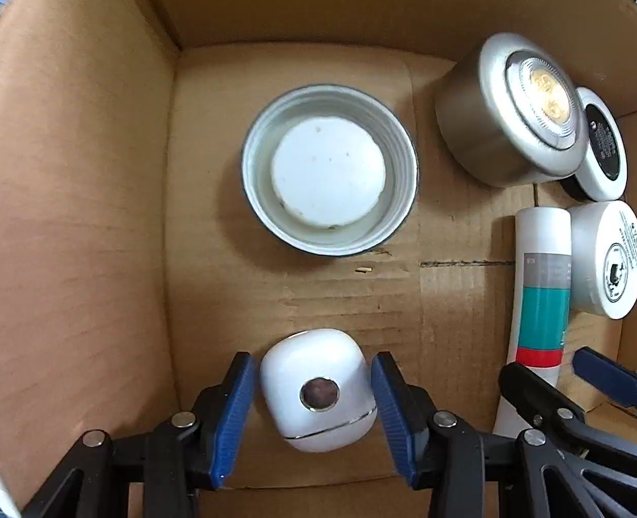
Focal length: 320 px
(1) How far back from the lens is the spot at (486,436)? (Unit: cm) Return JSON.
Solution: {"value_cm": 6.9}
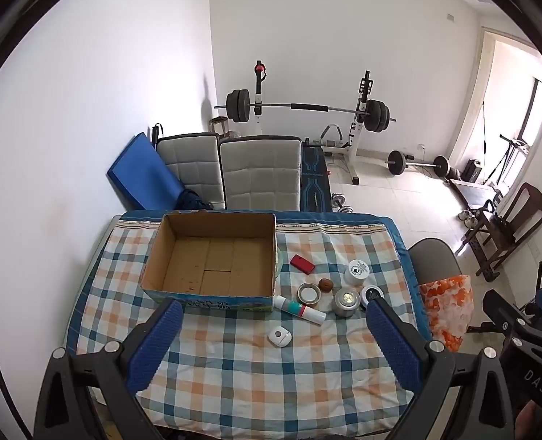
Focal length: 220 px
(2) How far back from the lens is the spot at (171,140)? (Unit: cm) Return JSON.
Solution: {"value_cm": 104.5}
